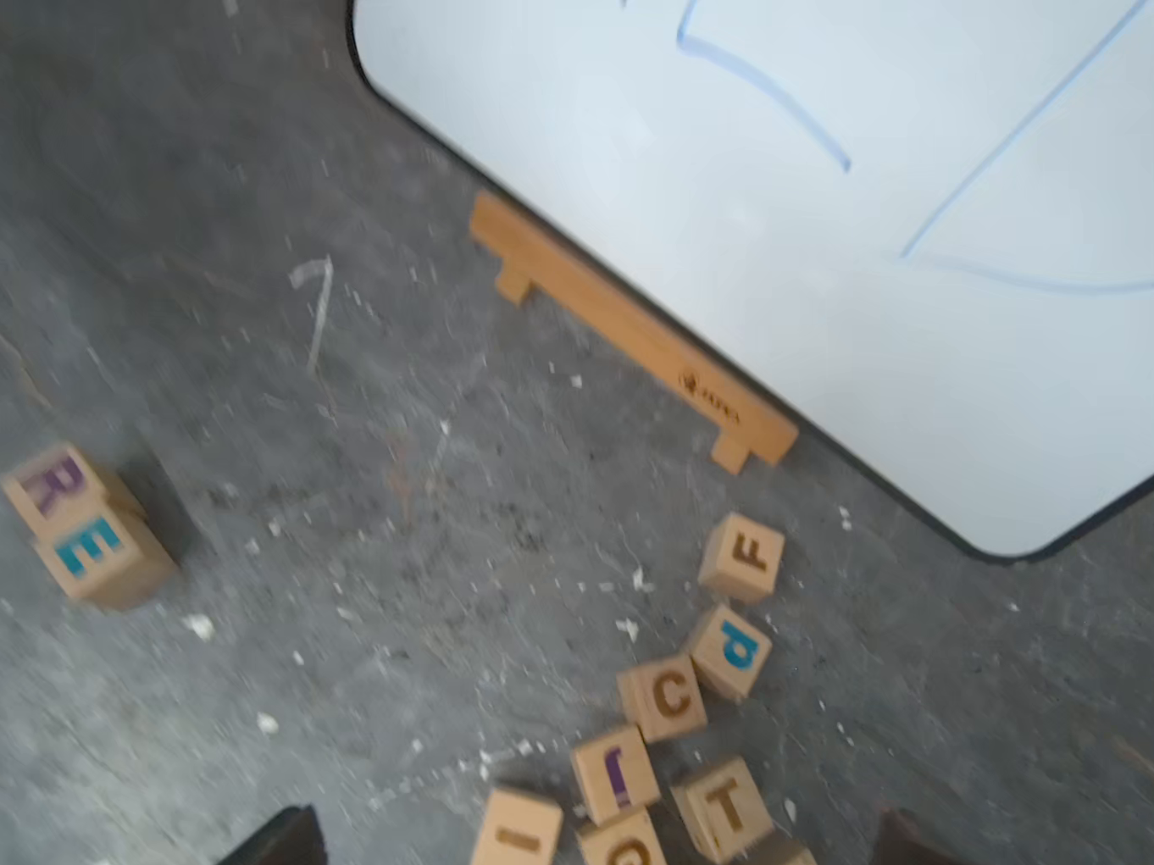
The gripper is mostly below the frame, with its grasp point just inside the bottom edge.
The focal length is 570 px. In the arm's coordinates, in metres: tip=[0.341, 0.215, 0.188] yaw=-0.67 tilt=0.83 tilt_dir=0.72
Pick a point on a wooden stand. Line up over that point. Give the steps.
Wooden stand: pixel (543, 263)
Going straight down, the gripper lands at: (533, 769)
Error right in the picture ≈ -0.011 m
Error up in the picture ≈ 0.217 m
Picture right, in the arm's axes = (cos(yaw), sin(yaw)) = (cos(-0.67), sin(-0.67)) = (0.784, -0.621)
Picture up, in the arm's axes = (-sin(yaw), cos(yaw)) = (0.621, 0.784)
Move = error right · picture right + error up · picture up = -0.011 · (0.784, -0.621) + 0.217 · (0.621, 0.784) = (0.126, 0.177) m
New position = tip + move = (0.341, 0.215) + (0.126, 0.177) = (0.467, 0.392) m
Distance to move = √(0.126² + 0.177²) = 0.217 m
Lined up to begin with (within 0.02 m)? 0.217 ≥ 0.02, so no
